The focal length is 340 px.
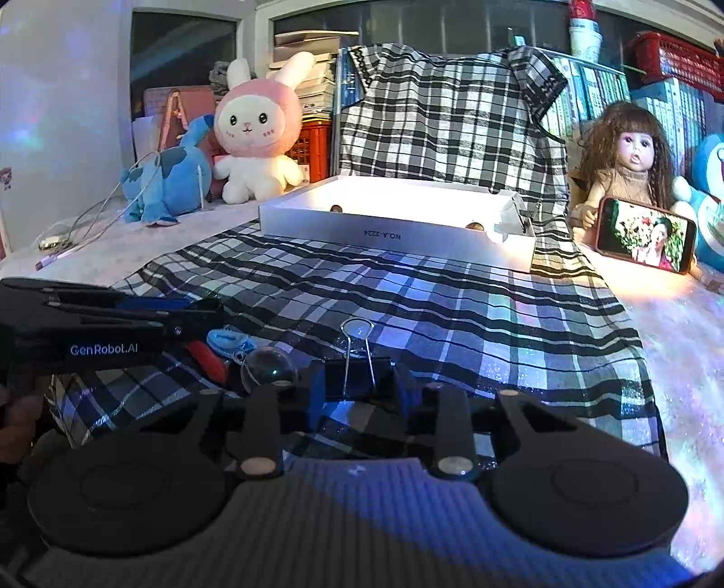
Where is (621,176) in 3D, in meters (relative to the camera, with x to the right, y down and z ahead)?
(0.387, -0.164, 0.365)

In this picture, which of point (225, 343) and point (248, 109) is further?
point (248, 109)

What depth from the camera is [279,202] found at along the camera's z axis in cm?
41.4

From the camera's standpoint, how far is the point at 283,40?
0.57 m

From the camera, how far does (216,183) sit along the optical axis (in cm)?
59.2

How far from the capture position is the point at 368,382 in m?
0.14

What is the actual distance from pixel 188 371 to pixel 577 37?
2.770 ft

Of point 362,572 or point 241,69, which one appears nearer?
point 362,572

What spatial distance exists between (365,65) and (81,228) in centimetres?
63.1

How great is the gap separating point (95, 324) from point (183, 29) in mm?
919

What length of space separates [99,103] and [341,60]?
0.52 meters

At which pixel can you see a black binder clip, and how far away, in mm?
(358, 378), 139 mm

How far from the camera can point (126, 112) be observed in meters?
0.54

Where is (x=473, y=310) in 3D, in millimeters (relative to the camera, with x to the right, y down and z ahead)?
(84, 17, 234)

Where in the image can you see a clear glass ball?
(267,367)

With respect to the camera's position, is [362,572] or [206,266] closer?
[362,572]

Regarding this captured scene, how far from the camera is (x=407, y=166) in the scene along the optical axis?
52.4 centimetres

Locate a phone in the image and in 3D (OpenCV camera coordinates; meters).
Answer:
(644, 235), at (0.377, -0.068, 0.321)

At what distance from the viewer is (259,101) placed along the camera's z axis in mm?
495

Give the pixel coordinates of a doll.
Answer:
(628,158)

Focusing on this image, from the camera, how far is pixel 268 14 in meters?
0.74
